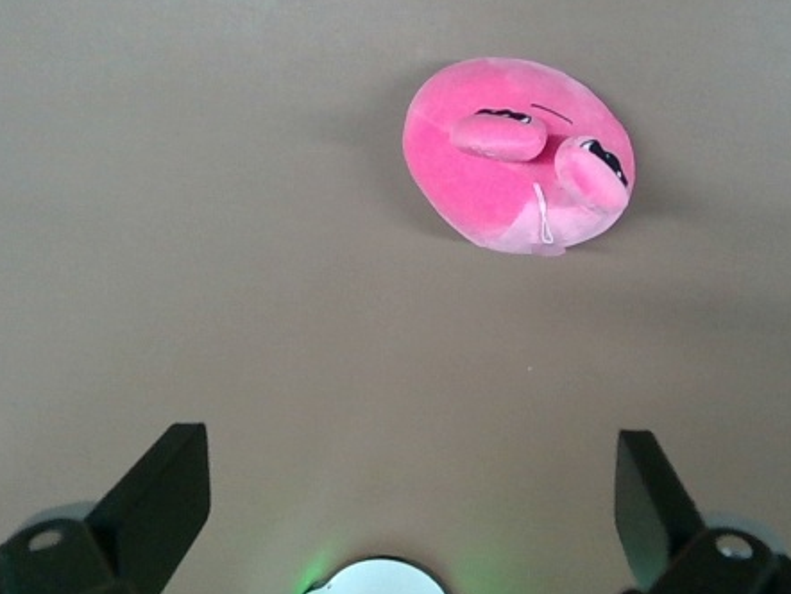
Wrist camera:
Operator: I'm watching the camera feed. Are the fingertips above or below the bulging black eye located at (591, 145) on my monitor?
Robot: below
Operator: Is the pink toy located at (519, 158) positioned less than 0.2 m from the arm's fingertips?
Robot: nope
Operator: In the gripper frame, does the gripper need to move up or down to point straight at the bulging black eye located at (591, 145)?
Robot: up
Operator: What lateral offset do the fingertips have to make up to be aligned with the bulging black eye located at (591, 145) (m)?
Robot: right 0.099 m
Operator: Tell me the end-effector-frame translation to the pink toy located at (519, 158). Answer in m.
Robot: right 0.051 m / up 0.071 m / forward 0.291 m
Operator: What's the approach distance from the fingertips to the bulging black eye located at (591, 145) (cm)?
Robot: 30.4 cm
